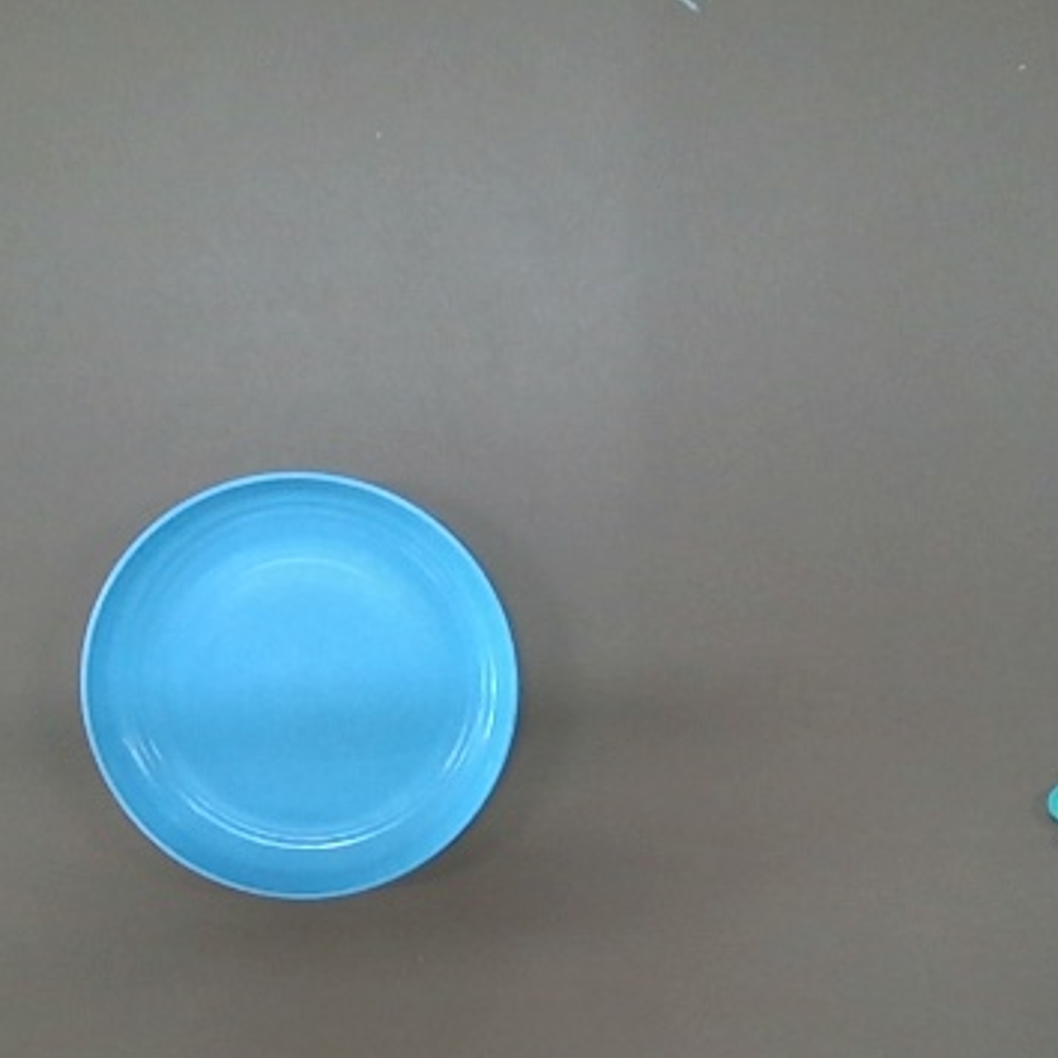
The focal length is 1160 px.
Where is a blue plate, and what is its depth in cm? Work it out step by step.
Pixel: (294, 664)
Edges: (82, 685), (515, 685)
Size in pixels = 515 - 82 = 433 px
True size ≈ 19.6 cm
Depth = focal length · true size / size in pixels = 1160 · 19.6 / 433 = 52.5 cm
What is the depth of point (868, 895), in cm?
57.5
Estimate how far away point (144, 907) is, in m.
0.57
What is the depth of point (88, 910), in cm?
56.6
